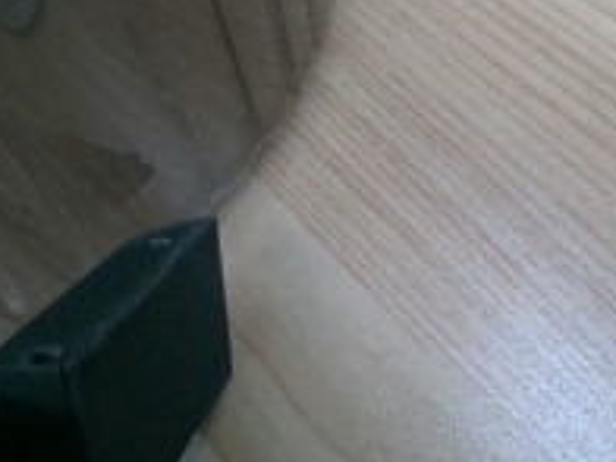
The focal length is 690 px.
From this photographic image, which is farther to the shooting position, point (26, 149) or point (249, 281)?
point (249, 281)

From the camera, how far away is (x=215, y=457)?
100 mm

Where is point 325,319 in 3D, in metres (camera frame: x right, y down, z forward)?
(0.003, 0.013, 0.106)

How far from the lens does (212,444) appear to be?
10.1cm

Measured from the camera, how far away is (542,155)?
0.365 feet

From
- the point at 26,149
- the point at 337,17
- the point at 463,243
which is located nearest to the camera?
the point at 26,149

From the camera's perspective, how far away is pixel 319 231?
0.370 ft

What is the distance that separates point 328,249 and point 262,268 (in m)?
0.011

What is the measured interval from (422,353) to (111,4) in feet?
0.201

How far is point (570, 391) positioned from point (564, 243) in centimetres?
2.4

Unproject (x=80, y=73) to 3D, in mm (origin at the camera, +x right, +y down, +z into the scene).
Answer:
(-26, -18, 85)

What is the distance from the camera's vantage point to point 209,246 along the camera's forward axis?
0.304 feet

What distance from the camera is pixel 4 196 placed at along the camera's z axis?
0.090 meters

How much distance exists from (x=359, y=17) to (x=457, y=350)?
69 mm

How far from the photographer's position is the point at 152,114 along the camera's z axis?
0.096m

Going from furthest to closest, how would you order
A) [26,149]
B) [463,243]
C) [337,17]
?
[337,17] > [463,243] > [26,149]

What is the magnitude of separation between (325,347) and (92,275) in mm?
38

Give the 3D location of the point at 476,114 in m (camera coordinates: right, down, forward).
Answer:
(0.030, -0.021, 0.118)

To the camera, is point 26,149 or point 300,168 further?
point 300,168

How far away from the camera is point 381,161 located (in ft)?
0.383

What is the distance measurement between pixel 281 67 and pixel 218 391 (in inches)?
2.08

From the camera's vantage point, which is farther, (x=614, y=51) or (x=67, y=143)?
(x=614, y=51)

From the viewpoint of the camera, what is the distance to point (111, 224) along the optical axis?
0.335ft
